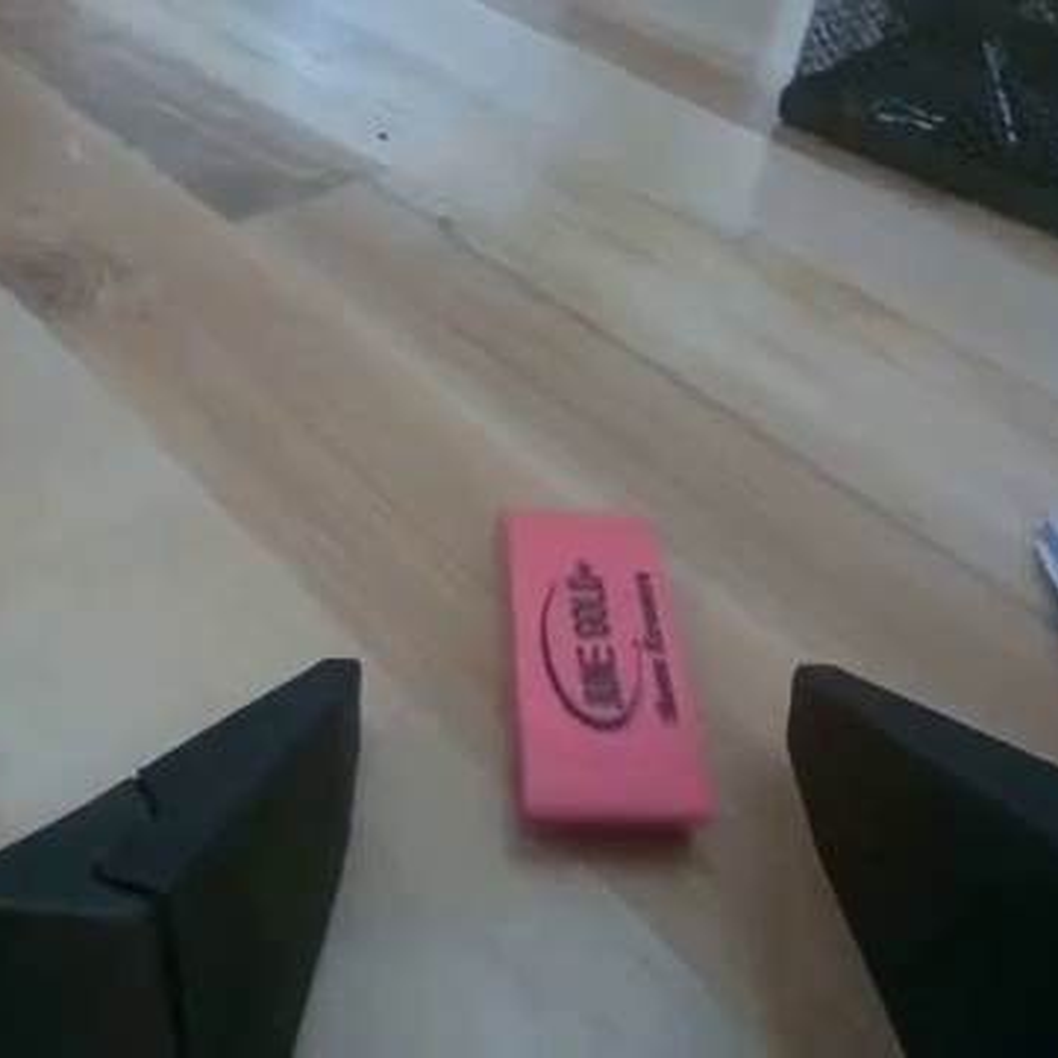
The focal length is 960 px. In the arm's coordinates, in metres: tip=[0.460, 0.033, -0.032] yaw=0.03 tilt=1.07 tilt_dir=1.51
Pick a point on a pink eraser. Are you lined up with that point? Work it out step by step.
Pink eraser: pixel (606, 662)
Where the gripper would land if it went straight down: (580, 694)
Error right in the picture ~ -0.001 m
Error up in the picture ~ -0.005 m, after correcting for the viewing angle (in raw pixels, the point is above the landing spot)
Picture right, in the arm's axes = (cos(yaw), sin(yaw)) = (cos(0.03), sin(0.03)) = (1.000, 0.030)
Picture up, in the arm's axes = (-sin(yaw), cos(yaw)) = (-0.030, 1.000)
Move = error right * picture right + error up * picture up = -0.001 * (1.000, 0.030) + (-0.005) * (-0.030, 1.000) = (-0.001, -0.005) m
Goal = tip + move = (0.460, 0.033) + (-0.001, -0.005) = (0.459, 0.028) m
Length of the move = sqrt((-0.001)**2 + (-0.005)**2) = 0.005 m
Lined up (within 0.02 m)? 0.005 < 0.02, so yes
